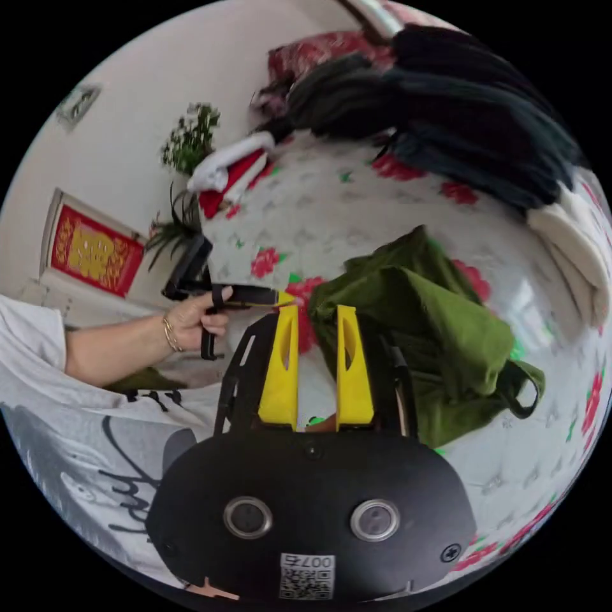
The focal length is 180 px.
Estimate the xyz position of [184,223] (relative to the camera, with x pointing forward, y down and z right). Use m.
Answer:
(1.217, -0.752, -1.043)

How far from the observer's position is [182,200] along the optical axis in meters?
1.068

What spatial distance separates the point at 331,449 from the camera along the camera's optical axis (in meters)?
0.044

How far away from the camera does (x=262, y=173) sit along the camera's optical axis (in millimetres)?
635

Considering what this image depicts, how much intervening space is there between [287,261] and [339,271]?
0.430 feet

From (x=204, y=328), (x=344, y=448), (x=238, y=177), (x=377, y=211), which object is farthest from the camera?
(x=238, y=177)

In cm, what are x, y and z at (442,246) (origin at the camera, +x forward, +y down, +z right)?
(26.0, -11.9, 24.9)

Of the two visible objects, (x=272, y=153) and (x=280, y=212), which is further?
(x=272, y=153)

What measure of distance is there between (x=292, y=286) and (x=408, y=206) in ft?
1.019

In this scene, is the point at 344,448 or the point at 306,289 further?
the point at 306,289

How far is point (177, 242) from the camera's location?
1.286 meters

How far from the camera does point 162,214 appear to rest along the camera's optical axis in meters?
1.056

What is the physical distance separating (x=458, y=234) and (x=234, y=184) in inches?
30.70

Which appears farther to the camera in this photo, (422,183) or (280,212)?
(280,212)

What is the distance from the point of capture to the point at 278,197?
510 mm

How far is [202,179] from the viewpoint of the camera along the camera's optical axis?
0.524 m

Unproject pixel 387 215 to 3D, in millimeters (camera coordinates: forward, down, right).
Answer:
(327, -205, 174)

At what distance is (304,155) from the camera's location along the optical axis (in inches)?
21.79

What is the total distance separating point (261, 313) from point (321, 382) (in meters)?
0.186

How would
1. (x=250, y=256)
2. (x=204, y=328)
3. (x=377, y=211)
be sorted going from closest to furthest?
(x=204, y=328) → (x=377, y=211) → (x=250, y=256)

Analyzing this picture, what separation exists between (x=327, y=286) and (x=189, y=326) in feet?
0.819

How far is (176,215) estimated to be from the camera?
42.97 inches

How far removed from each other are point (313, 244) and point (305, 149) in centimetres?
56.4
